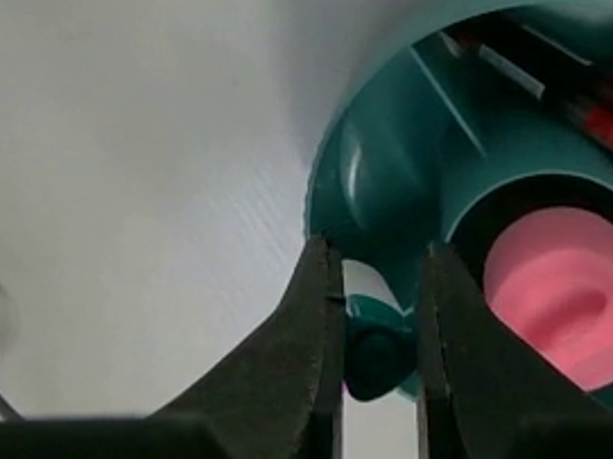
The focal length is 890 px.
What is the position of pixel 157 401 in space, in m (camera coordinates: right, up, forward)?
(-0.068, -0.079, 0.435)

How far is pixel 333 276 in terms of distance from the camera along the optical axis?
0.127 meters

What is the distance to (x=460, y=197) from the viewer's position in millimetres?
254

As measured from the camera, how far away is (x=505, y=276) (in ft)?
0.735

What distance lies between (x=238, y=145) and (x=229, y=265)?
0.184 feet

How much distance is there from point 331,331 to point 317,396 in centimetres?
1.9

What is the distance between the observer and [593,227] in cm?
22.6

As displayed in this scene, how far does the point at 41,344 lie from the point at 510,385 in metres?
0.373

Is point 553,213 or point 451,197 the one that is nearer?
point 553,213

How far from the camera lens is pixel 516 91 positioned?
0.288 metres

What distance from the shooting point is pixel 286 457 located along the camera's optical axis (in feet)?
0.218

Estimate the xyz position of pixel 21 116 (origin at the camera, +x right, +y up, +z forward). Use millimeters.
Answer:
(-119, 48, 385)

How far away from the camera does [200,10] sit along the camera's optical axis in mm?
354

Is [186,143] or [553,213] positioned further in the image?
[186,143]

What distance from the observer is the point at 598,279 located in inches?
8.32

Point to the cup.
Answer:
(367, 172)

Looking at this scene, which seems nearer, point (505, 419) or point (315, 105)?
point (505, 419)

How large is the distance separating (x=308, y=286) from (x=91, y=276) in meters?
0.305
